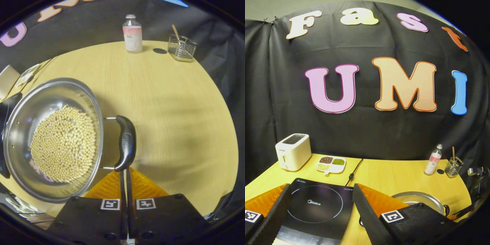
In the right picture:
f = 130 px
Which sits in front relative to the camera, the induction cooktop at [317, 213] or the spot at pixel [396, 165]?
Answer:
induction cooktop at [317, 213]
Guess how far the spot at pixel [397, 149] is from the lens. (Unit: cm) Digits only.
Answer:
70.2
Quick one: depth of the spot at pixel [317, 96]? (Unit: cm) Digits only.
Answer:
63.2
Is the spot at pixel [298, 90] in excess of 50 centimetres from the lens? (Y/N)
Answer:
Y
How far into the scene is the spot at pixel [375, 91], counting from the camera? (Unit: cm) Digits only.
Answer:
61.5
